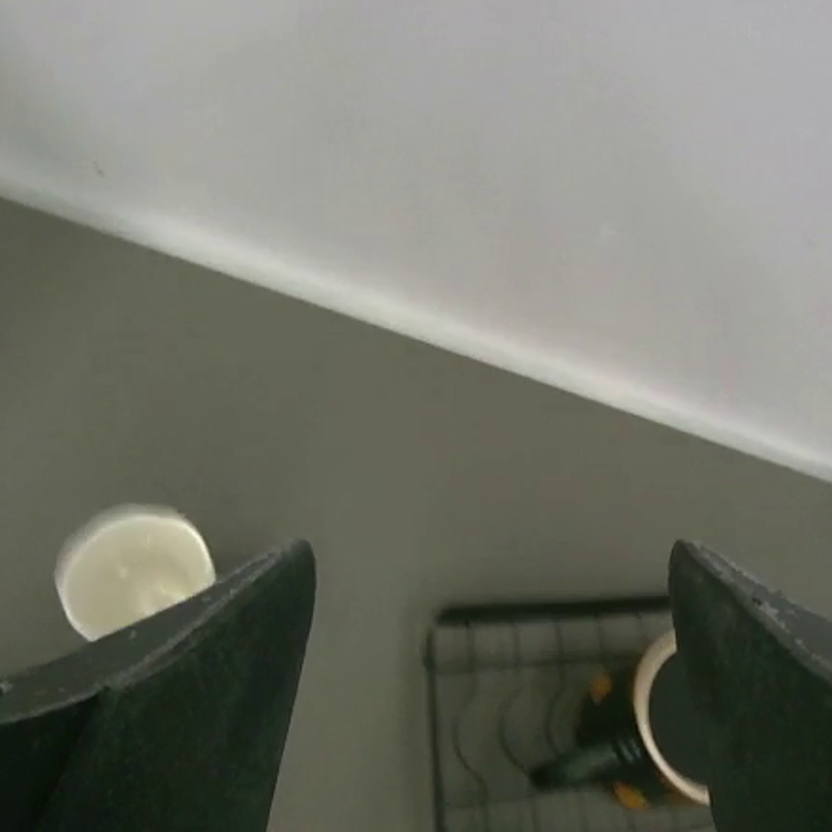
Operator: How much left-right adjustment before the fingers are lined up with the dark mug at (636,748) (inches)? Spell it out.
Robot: right by three inches
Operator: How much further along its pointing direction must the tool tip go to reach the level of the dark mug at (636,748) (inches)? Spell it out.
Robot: three inches
